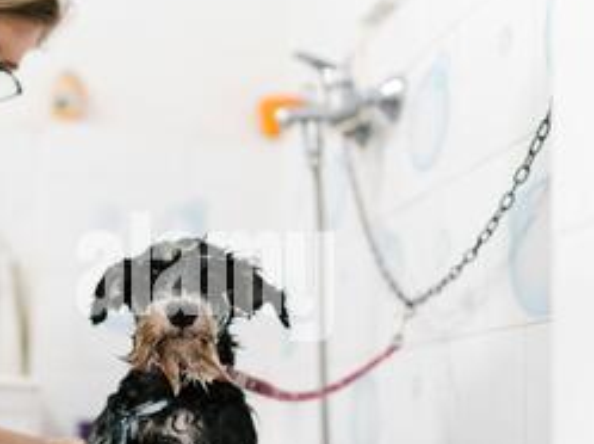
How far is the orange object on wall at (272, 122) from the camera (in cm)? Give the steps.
Edge pixels: (256, 103), (303, 103)
Real size ≈ 4.4 cm
Size in pixels = 303 − 256 = 47 px
Focal length ≈ 1030 px
Depth = focal length × real size / size in pixels = 1030 × 4.4 / 47 = 96.4 cm
